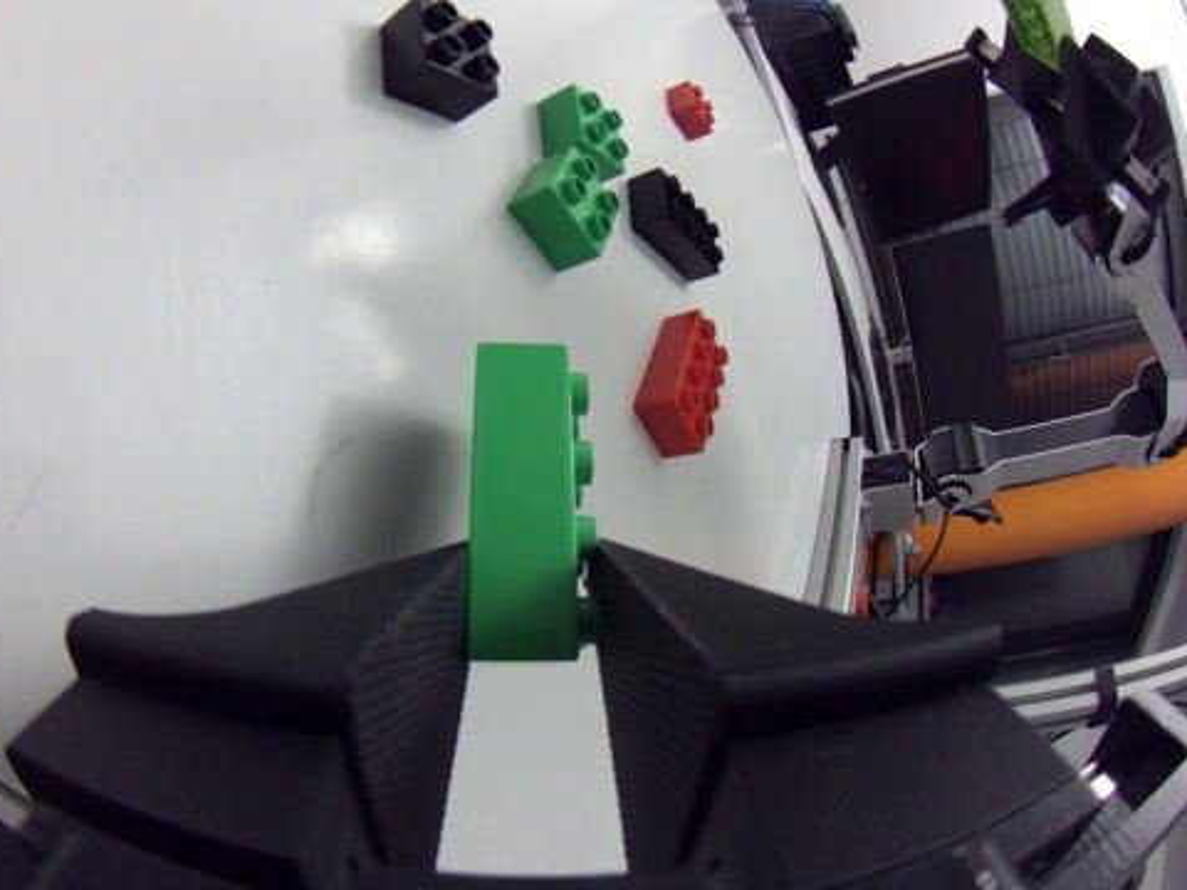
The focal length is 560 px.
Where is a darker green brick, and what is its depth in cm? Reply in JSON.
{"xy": [525, 495], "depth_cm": 10.8}
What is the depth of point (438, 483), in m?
0.141
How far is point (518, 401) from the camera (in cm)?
11.5
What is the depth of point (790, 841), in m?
0.032
